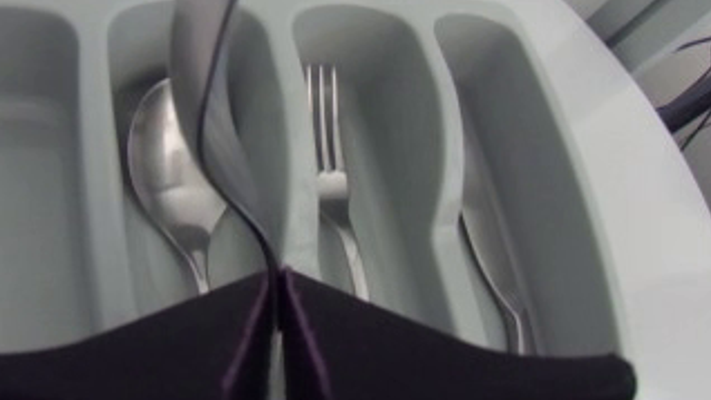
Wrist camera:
> Who's farther from the camera here, the point at (5, 70) or the point at (700, 61)? Answer in a sentence.
Comparing the point at (700, 61) and the point at (5, 70), the more distant object is the point at (700, 61).
> What distance separates the steel spoon located at (166, 186) from the camera? Answer in a sentence.
The range from the camera to the steel spoon located at (166, 186) is 18 centimetres.
> depth of the point at (439, 34)
Answer in a sentence.
The point at (439, 34) sits 22 centimetres from the camera.
> Now find how far the point at (329, 32) is from the steel spoon located at (166, 186). Answer in a sentence.
A string stretched from the steel spoon located at (166, 186) to the point at (329, 32) would measure 9 centimetres.
> Estimate the distance that separates the point at (700, 61) and the point at (5, 70). Answer in a sentence.
In the real scene, the point at (700, 61) and the point at (5, 70) are separated by 117 centimetres, point to point.
> Is the point at (533, 90) nearer to the camera than the point at (329, 32), or the other way round? Answer in a sentence.
Between the point at (329, 32) and the point at (533, 90), the one more in the foreground is the point at (329, 32).
> Please tell me the depth of the point at (177, 202) as seen from the camera. Answer in a sentence.
The point at (177, 202) is at a depth of 18 centimetres.
